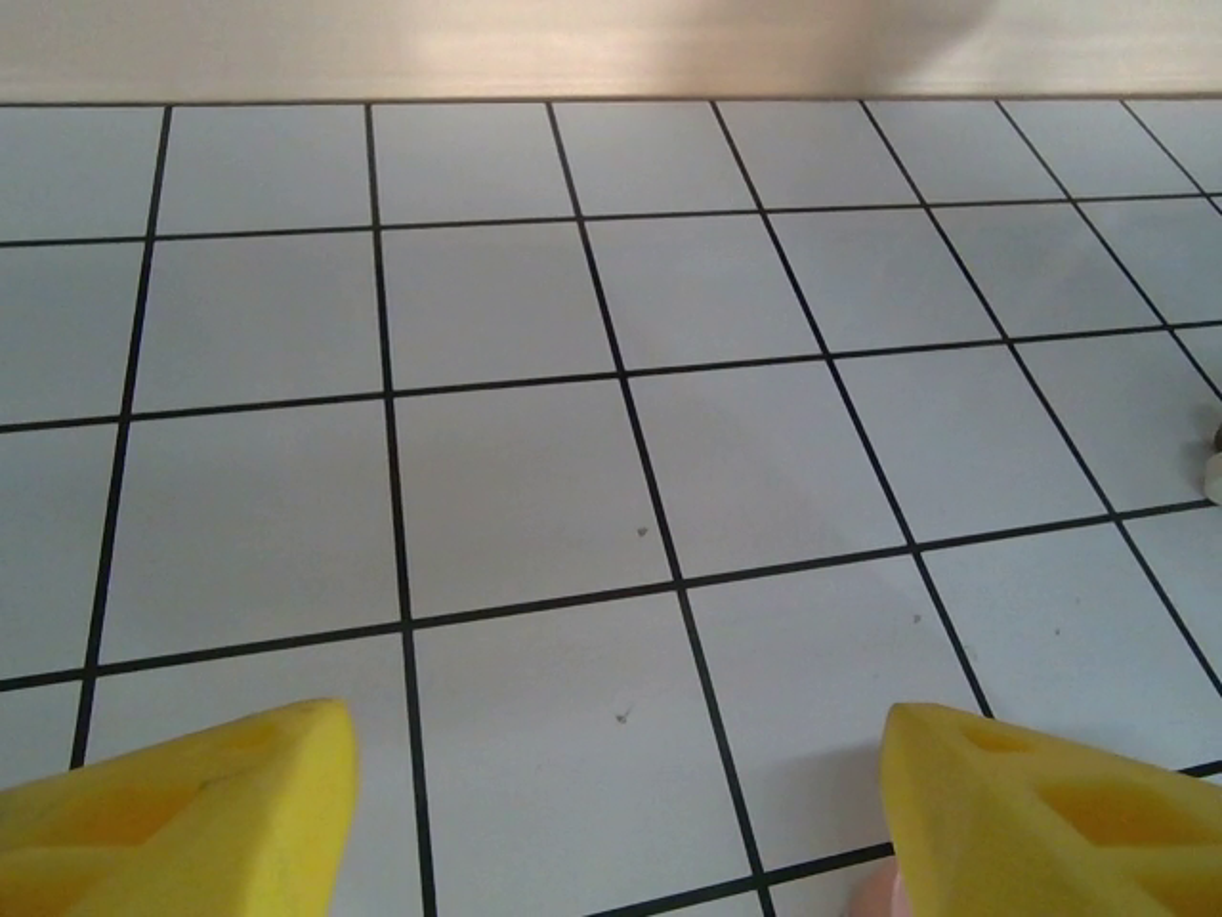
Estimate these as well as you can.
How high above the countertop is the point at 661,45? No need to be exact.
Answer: 30 mm
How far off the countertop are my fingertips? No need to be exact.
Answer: 163 mm
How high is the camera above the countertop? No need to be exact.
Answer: 259 mm
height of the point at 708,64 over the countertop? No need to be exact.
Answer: 19 mm
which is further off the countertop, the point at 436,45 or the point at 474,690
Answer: the point at 436,45
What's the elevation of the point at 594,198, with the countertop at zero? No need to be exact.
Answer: 0 mm
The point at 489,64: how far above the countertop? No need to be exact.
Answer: 20 mm
